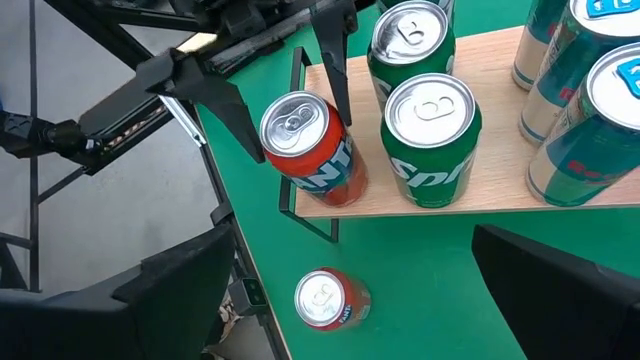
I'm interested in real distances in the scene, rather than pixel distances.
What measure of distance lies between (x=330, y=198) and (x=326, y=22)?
14.8 centimetres

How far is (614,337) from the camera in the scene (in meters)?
0.060

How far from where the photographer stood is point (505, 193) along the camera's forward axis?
289 millimetres

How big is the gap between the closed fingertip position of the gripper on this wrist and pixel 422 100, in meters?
0.134

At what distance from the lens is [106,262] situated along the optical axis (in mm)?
1723

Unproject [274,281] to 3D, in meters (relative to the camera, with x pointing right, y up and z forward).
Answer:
(-0.070, -0.151, 0.485)

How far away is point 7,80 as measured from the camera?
2.773 meters

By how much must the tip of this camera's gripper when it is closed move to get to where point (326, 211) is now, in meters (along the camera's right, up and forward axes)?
(-0.005, -0.013, 0.229)

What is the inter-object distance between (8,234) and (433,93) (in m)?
2.832

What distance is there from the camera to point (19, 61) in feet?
9.256

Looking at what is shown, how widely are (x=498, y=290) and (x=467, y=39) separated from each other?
0.343 meters

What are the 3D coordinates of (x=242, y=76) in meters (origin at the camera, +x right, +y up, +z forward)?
(-0.160, 0.213, 0.651)

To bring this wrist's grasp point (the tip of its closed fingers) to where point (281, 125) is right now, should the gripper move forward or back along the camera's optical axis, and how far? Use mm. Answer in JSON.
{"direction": "forward", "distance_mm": 129}

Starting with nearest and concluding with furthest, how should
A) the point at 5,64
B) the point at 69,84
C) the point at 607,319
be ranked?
the point at 607,319 → the point at 69,84 → the point at 5,64

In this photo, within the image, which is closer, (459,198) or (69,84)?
(459,198)

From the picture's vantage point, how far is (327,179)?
0.256 m

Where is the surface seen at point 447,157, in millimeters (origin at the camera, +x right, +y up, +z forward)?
(80, 15, 202)

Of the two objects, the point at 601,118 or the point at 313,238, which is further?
the point at 313,238

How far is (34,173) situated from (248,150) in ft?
9.038

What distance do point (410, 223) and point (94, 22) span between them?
1.806 ft

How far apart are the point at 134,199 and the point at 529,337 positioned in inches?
80.79

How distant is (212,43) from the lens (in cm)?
23.1

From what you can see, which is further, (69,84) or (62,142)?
(69,84)

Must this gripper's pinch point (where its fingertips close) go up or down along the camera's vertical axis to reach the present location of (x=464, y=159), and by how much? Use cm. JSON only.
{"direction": "up", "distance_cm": 3.3}

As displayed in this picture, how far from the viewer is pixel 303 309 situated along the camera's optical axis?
333mm

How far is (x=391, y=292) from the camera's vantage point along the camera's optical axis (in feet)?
1.406

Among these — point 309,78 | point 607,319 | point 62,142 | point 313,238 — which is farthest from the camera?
point 62,142
